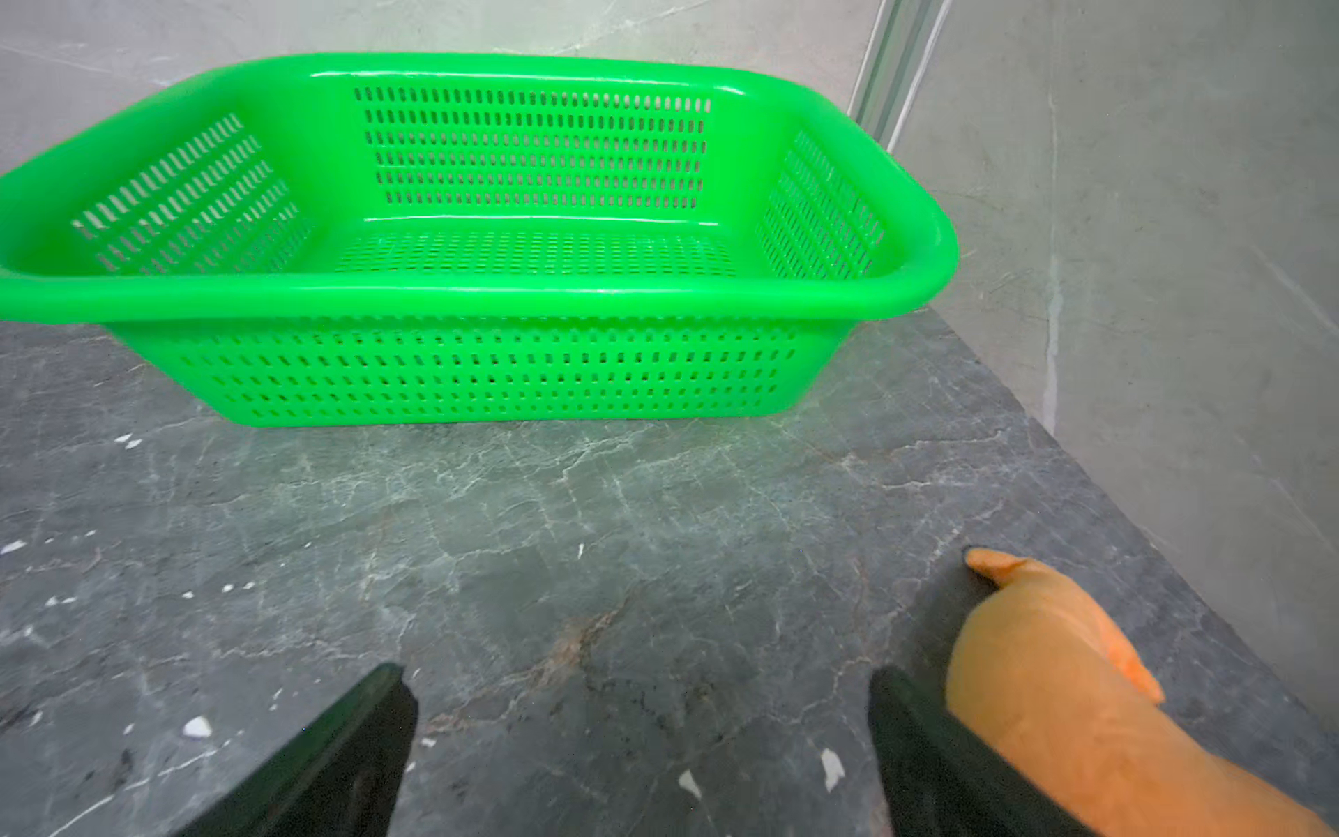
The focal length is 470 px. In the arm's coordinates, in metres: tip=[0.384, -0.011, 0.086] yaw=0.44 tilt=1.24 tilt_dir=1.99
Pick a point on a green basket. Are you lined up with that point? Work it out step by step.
Green basket: at (365, 239)
Where the gripper would land if lowered vertically: (635, 768)
Error right in the image ~ -0.194 m
Error up in the image ~ 0.277 m
Image right, in the arm's axes = (cos(yaw), sin(yaw)) = (cos(0.44), sin(0.44)) = (0.905, 0.426)
Image up, in the arm's axes = (-sin(yaw), cos(yaw)) = (-0.426, 0.905)
Move = error right * image right + error up * image up = -0.194 * (0.905, 0.426) + 0.277 * (-0.426, 0.905) = (-0.294, 0.168) m
Goal = tip + move = (0.384, -0.011) + (-0.294, 0.168) = (0.090, 0.157) m
Length of the move = sqrt((-0.294)**2 + 0.168**2) = 0.339 m
Lined up (within 0.02 m)? 0.339 >= 0.02, so no
